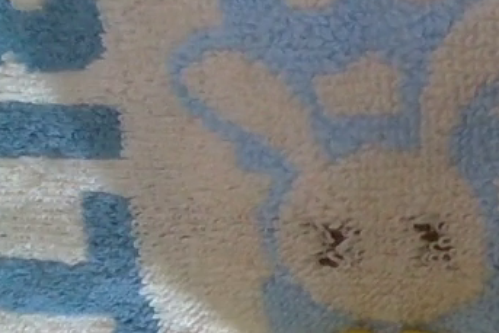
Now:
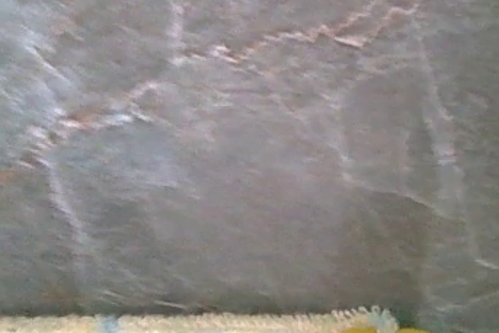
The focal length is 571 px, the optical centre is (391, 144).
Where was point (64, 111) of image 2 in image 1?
out of view
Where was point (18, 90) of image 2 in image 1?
out of view
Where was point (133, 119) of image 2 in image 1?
out of view
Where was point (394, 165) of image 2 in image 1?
out of view
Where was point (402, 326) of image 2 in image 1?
moved
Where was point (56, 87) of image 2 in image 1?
out of view
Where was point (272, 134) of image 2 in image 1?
out of view
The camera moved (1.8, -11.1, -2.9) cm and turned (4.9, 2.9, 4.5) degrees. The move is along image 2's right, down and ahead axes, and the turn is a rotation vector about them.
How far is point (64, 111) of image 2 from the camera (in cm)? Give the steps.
Same point in image 1: out of view, so can't triangulate
Estimated depth ≈ 9.9 cm
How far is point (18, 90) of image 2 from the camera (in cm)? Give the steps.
Same point in image 1: out of view, so can't triangulate
Estimated depth ≈ 10.0 cm
